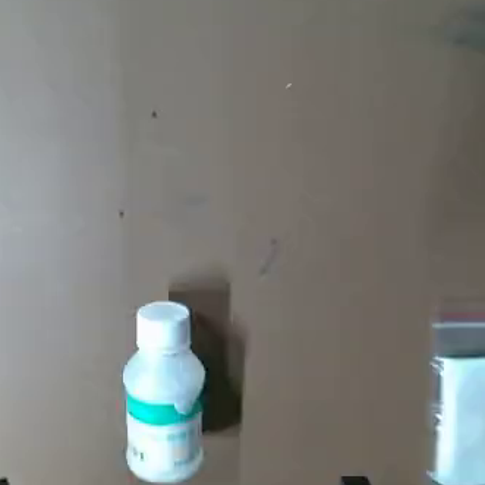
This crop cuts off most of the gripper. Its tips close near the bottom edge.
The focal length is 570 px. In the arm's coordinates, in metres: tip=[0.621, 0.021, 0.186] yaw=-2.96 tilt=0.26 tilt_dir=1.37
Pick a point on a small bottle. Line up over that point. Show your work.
Small bottle: pixel (166, 374)
Going straight down, the gripper lands at: (227, 273)
Error right in the image ≈ -0.030 m
Error up in the image ≈ -0.046 m
Image right, in the arm's axes = (cos(yaw), sin(yaw)) = (cos(-2.96), sin(-2.96)) = (-0.984, -0.181)
Image up, in the arm's axes = (-sin(yaw), cos(yaw)) = (0.181, -0.984)
Move = error right × image right + error up × image up = -0.030 × (-0.984, -0.181) + (-0.046) × (0.181, -0.984) = (0.021, 0.051) m
Goal = tip + move = (0.621, 0.021) + (0.021, 0.051) = (0.642, 0.072) m
Length of the move = √(0.021² + 0.051²) = 0.055 m
Lined up before moving (within 0.02 m)? 0.055 ≥ 0.02, so no
